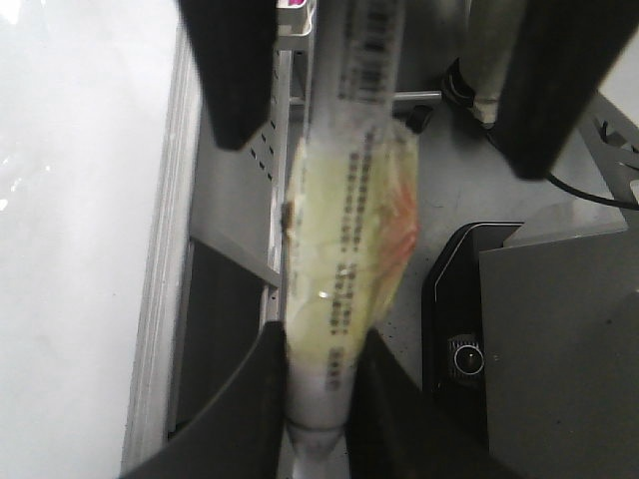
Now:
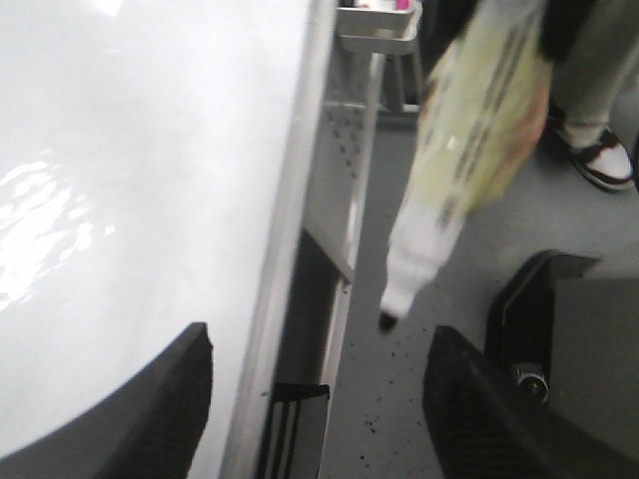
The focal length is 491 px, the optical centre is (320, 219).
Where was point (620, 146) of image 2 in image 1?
hidden
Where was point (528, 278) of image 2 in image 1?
[455, 254]
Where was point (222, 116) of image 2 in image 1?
[71, 149]
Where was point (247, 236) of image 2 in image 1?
[119, 280]
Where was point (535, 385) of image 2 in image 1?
[471, 355]
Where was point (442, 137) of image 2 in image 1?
moved
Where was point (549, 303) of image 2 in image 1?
[476, 277]
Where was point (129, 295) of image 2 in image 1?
out of view
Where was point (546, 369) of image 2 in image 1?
[480, 338]
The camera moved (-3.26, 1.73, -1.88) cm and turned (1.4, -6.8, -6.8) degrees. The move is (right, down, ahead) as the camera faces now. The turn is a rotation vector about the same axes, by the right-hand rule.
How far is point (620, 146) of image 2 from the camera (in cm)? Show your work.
Same point in image 1: hidden, so can't triangulate
Estimated depth ≈ 105.1 cm
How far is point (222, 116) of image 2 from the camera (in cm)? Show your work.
Same point in image 1: (71, 149)
Lens distortion: small
Without the rotation = (71, 149) rotated by (-1.4, 6.8, 6.8) degrees = (150, 140)
Parallax in x = 150 - 222 = -72 px
Pixels from centre = 150 - 320 = -170 px
Depth = (focal length · move right - pixels from centre · move ahead) / parallax = (491 · (-3.26) - (-170) · (-1.88)) / (-72) = (-1600.66 - 319.6) / (-72) = -1920.26 / (-72) = 26.7 cm
